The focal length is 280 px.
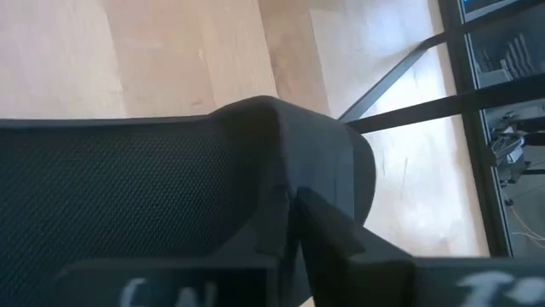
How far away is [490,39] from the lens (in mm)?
1016

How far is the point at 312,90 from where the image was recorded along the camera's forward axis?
199 millimetres

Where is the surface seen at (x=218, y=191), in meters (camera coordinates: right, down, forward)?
(-0.021, 0.015, 0.109)

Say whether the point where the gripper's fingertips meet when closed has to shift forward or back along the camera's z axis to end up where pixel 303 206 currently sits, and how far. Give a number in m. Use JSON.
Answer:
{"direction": "back", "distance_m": 0.019}

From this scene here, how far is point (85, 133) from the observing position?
0.10 m

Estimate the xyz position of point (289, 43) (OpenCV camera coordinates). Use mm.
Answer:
(13, -77, 192)

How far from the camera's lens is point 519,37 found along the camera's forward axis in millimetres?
971

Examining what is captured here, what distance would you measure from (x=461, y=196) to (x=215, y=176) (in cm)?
31.9

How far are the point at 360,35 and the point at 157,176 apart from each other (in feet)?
0.70

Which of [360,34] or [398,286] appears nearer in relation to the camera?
[398,286]

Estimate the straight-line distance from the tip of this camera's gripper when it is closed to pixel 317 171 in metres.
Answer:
0.02

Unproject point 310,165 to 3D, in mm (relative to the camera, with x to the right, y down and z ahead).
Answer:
(16, 5, 114)

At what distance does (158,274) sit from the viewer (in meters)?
0.04

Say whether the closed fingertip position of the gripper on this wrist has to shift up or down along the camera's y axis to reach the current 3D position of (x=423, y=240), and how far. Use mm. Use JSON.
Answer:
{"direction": "down", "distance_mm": 63}

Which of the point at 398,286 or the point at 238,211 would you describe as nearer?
the point at 398,286

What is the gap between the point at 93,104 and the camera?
122 mm

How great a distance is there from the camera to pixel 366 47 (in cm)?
24.3

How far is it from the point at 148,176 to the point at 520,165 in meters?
3.33

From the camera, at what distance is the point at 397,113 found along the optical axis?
0.17m

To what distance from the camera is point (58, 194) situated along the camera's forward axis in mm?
87

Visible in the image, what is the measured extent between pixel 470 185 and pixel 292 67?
281mm

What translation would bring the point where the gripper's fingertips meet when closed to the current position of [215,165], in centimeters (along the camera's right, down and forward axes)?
(-3.3, -1.4, 0.2)

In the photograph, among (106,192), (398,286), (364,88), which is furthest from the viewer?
(364,88)

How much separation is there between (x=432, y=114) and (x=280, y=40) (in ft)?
0.35

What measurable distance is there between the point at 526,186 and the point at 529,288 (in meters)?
3.64

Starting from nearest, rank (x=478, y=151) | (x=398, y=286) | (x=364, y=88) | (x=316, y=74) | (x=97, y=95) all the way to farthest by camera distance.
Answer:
1. (x=398, y=286)
2. (x=97, y=95)
3. (x=316, y=74)
4. (x=364, y=88)
5. (x=478, y=151)

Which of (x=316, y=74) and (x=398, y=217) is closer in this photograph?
(x=316, y=74)
